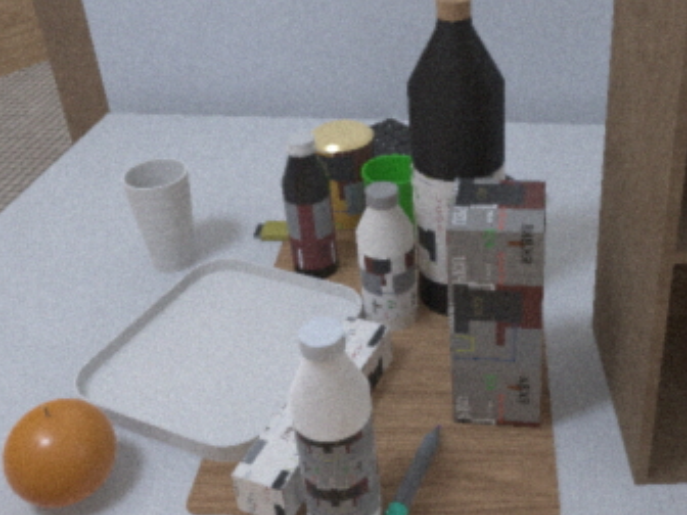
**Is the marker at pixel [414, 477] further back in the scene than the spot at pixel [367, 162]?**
no

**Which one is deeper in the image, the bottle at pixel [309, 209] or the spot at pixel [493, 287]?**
the bottle at pixel [309, 209]

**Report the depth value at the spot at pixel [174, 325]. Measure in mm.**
864 mm

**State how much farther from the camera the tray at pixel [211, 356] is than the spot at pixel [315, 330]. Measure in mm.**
257 mm

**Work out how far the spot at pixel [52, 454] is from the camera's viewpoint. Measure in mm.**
658 mm

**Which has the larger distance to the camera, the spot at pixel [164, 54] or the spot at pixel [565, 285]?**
the spot at pixel [164, 54]

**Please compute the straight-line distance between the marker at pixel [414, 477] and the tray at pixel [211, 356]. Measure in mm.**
249 mm

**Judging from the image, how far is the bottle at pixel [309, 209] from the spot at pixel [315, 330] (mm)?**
308 mm

